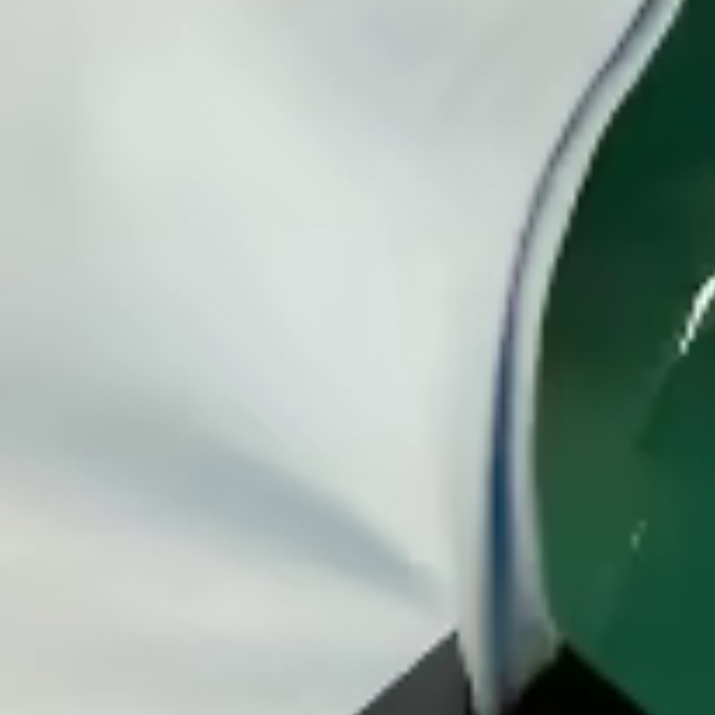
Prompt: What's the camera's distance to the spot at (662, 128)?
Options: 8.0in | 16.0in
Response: 8.0in

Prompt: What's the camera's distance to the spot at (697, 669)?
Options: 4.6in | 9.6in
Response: 9.6in

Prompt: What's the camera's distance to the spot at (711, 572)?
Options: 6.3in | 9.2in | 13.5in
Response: 9.2in

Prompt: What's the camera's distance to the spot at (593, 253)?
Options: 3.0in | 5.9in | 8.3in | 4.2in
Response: 8.3in

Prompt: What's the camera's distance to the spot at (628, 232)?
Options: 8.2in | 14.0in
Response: 8.2in

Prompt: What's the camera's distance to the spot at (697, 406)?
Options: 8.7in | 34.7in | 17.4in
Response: 8.7in

